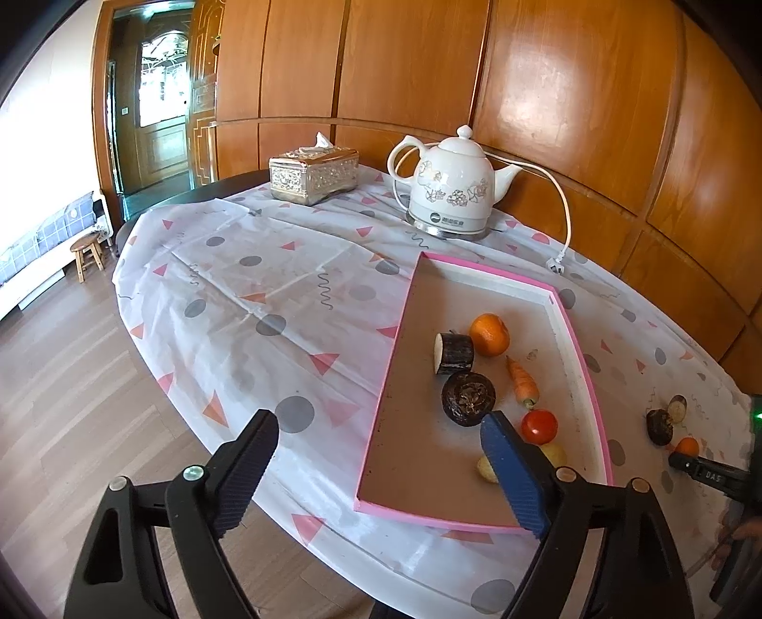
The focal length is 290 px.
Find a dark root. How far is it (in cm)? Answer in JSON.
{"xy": [468, 398], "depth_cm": 20.4}
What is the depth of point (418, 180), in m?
0.446
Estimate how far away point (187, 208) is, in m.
0.473
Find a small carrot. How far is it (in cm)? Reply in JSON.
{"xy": [523, 381], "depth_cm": 22.9}
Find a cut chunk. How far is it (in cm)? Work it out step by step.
Position in the image: (454, 353)
Edges: (453, 332), (454, 372)
Span in the image = √((454 - 453)² + (372 - 332)²) = 40 px
True span ≈ 3.2 cm
Depth = focal length · true span / span in the image = 290 · 3.2 / 40 = 23.2 cm
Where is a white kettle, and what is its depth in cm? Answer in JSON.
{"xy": [453, 191], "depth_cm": 41.7}
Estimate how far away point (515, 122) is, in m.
0.413
